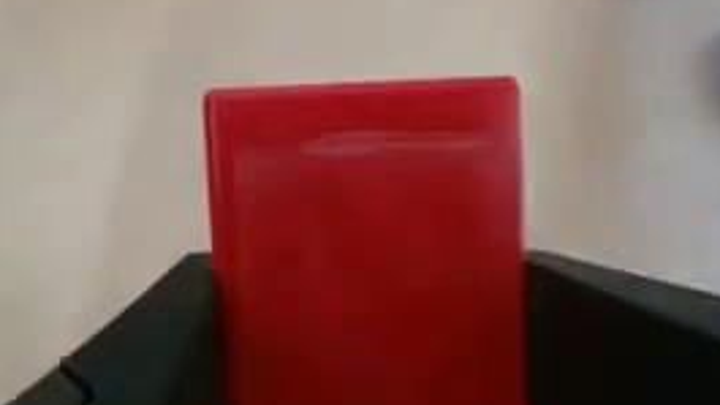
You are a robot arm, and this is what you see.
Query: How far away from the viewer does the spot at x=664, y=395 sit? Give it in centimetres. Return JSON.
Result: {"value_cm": 7.2}
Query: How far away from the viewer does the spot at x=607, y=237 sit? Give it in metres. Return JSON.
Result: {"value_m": 0.342}
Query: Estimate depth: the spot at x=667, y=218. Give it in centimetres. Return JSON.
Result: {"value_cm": 35.9}
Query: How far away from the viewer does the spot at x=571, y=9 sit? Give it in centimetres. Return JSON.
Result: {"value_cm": 35.0}
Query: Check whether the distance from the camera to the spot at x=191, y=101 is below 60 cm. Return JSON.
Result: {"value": true}
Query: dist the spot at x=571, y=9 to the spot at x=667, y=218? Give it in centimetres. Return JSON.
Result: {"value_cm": 9.1}
